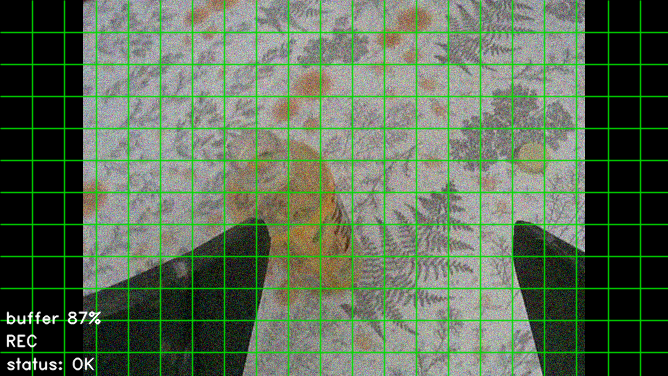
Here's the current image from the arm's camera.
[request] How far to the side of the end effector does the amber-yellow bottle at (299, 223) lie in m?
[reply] left 0.048 metres
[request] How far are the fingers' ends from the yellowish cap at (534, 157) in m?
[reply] 0.309 metres
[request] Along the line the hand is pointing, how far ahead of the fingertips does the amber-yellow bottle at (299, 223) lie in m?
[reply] 0.050 metres
